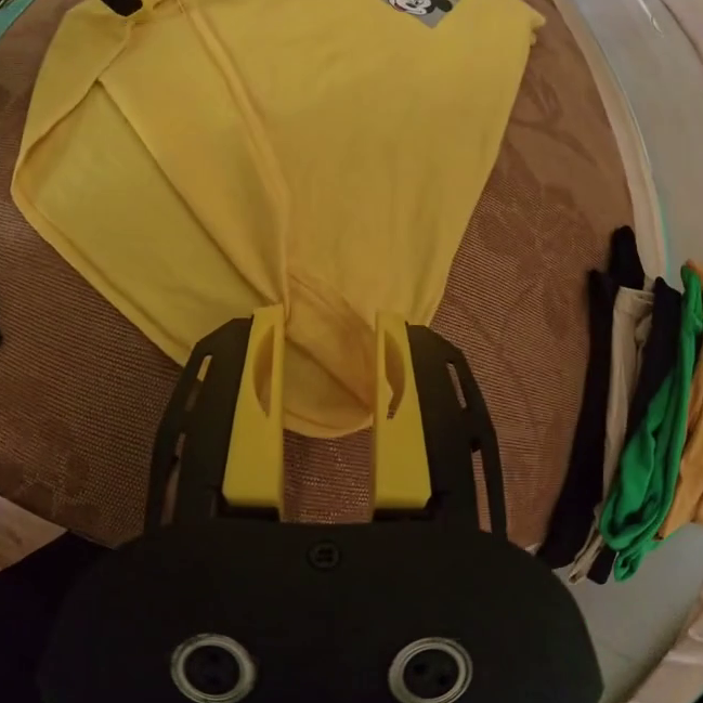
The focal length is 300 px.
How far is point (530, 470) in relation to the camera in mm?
278

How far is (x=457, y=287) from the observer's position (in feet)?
0.77

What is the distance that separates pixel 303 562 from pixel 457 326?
21.7cm

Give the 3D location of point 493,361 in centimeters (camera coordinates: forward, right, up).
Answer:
(24.9, 12.3, -1.0)

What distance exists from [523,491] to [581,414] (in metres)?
0.12

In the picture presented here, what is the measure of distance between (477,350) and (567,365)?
0.15 metres

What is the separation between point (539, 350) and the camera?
0.27 m

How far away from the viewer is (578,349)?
0.30m

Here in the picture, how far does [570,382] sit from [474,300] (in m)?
0.18

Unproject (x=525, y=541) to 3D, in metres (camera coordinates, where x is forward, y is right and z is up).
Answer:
(0.288, 0.206, -0.223)

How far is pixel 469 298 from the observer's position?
0.781 feet

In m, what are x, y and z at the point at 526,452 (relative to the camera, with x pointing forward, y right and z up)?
(0.275, 0.178, -0.105)

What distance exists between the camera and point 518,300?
259 millimetres

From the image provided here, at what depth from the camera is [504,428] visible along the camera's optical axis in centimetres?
26.1

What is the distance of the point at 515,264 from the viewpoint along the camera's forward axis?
0.836 ft

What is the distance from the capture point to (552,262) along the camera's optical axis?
10.87 inches

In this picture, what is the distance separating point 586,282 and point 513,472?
234 millimetres
